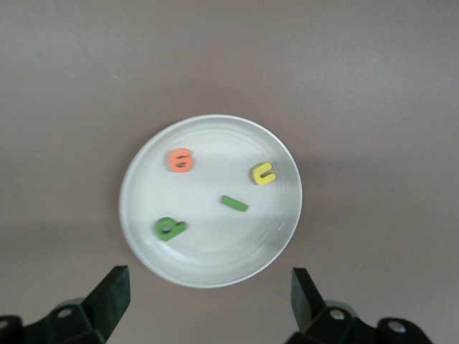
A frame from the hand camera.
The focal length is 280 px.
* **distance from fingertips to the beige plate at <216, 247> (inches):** 7.0
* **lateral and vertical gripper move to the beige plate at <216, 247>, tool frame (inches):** left by 0.2; down by 2.0
